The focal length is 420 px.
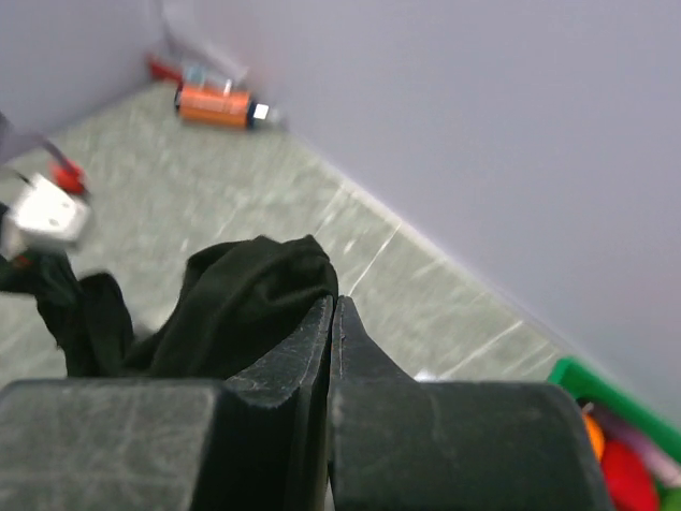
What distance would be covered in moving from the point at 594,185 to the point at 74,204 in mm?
489

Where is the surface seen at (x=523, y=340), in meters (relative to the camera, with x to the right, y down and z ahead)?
(0.273, 0.127, 0.622)

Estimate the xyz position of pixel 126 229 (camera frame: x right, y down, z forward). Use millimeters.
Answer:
(-329, -41, 653)

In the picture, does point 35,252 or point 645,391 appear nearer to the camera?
point 35,252

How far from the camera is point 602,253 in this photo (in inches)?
18.67

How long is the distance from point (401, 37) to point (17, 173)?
2.087 ft

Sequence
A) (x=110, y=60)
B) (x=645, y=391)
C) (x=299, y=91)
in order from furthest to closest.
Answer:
1. (x=110, y=60)
2. (x=299, y=91)
3. (x=645, y=391)

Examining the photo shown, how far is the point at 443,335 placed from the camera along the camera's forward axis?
61.4 centimetres

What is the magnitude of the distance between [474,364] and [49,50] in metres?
0.81

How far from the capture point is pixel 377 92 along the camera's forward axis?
56.1 centimetres

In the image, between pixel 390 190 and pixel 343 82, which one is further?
pixel 390 190

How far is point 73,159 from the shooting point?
70.9 cm

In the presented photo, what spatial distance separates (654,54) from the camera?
323 mm

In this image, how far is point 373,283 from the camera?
64.6 cm

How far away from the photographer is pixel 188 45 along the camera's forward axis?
802 mm

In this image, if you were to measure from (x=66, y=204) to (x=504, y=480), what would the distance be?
0.40 m

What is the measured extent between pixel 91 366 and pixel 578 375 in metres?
0.58

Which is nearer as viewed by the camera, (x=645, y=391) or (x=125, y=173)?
(x=645, y=391)

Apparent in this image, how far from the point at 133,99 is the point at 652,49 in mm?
798

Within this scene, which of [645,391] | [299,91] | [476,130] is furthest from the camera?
[299,91]

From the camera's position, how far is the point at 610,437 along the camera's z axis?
52.0cm

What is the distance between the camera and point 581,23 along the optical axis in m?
0.34

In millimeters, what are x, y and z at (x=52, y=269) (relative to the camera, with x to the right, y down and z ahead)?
(-281, 14, 414)
